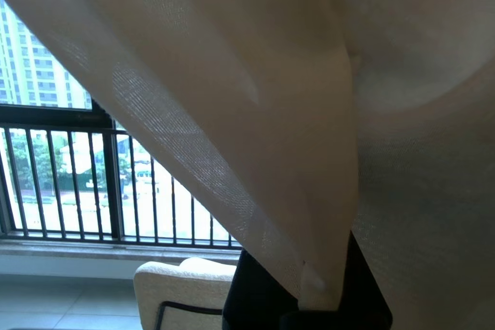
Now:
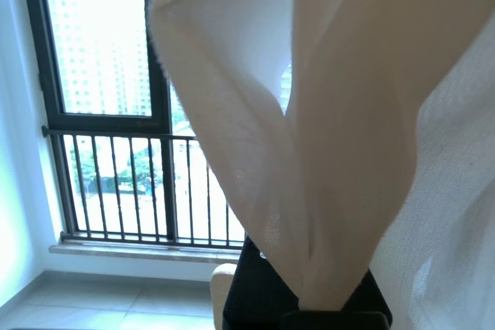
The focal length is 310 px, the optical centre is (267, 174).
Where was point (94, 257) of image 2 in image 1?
[30, 257]
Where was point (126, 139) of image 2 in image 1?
[64, 133]
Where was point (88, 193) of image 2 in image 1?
[24, 189]
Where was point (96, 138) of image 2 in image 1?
[31, 132]
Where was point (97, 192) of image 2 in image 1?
[35, 189]
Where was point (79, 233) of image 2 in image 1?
[15, 232]
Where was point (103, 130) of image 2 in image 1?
[39, 123]
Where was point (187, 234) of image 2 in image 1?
[133, 232]
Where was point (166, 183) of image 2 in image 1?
[110, 179]
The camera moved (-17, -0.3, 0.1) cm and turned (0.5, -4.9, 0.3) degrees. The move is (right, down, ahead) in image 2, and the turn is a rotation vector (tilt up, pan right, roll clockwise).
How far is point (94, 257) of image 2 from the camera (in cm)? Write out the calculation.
Same point in image 1: (30, 257)
Lens distortion: small
With the camera's turn undone = (30, 257) rotated by (-0.5, 4.9, -0.3) degrees = (69, 256)
Parallax in x = 69 - 94 = -25 px
Pixels from centre = 69 - 267 = -198 px
Depth = (focal length * move right - pixels from centre * move ahead) / parallax = (310 * (-17) - (-198) * 0.1) / (-25) = (-5270 - (-19.8)) / (-25) = -5250.2 / (-25) = 210.0 cm
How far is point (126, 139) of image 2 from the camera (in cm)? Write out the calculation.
Same point in image 1: (64, 133)
Lens distortion: small
With the camera's turn undone = (64, 133) rotated by (-0.5, 4.9, -0.3) degrees = (100, 139)
Parallax in x = 100 - 126 = -26 px
Pixels from centre = 100 - 267 = -167 px
Depth = (focal length * move right - pixels from centre * move ahead) / parallax = (310 * (-17) - (-167) * 0.1) / (-26) = (-5270 - (-16.7)) / (-26) = -5253.3 / (-26) = 202.1 cm
